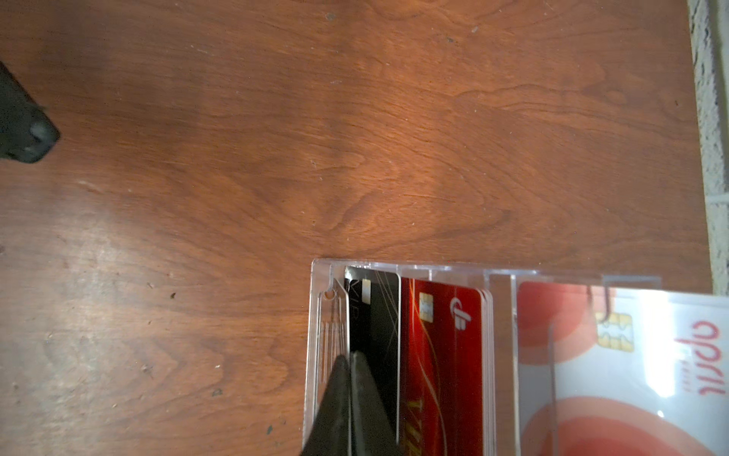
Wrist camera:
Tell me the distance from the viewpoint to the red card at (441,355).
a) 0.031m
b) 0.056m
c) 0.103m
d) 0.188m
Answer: c
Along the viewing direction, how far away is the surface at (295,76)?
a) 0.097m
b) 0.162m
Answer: b
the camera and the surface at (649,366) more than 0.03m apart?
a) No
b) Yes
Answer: b
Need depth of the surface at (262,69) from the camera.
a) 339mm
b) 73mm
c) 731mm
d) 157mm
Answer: d
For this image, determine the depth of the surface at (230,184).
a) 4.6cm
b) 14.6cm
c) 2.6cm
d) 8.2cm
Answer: b
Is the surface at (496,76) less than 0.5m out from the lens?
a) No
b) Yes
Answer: b
